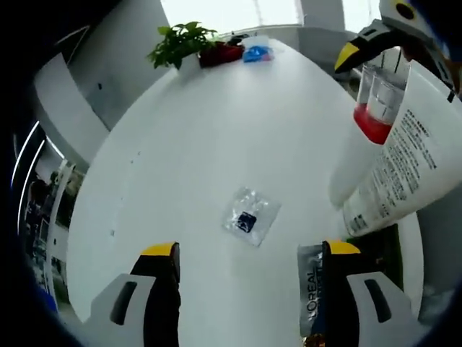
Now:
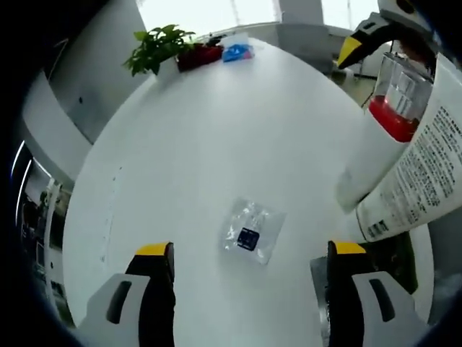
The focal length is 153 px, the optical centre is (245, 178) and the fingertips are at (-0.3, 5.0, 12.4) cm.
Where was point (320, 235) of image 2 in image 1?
[311, 226]
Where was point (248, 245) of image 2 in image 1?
[246, 227]
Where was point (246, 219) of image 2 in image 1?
[247, 205]
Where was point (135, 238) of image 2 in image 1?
[143, 223]
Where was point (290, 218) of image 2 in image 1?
[285, 209]
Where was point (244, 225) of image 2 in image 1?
[245, 209]
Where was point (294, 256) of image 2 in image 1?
[284, 242]
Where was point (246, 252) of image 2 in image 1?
[243, 233]
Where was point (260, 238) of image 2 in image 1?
[256, 222]
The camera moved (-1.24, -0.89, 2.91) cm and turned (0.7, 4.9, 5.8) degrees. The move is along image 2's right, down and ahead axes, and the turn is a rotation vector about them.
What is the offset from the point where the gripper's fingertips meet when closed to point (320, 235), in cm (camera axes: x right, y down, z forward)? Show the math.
Match in image 1: (311, 226)
Lens distortion: too large to triangulate
Estimated depth ≈ 14.6 cm
Right of the camera ≈ 8.3 cm
Down from the camera ≈ 6.3 cm
From the fingertips = (right, down, depth) − fingertips = (8.3, 6.3, 14.6) − (-0.3, 5.0, 12.4) = (8.6, 1.3, 2.2) cm
Between the fingers? no
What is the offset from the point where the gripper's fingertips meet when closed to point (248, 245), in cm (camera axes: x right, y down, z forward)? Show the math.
Match in image 1: (246, 227)
Lens distortion: too large to triangulate
Estimated depth ≈ 15.8 cm
Right of the camera ≈ 0.3 cm
Down from the camera ≈ 7.4 cm
From the fingertips = (right, down, depth) − fingertips = (0.3, 7.4, 15.8) − (-0.3, 5.0, 12.4) = (0.6, 2.4, 3.4) cm
Between the fingers? no
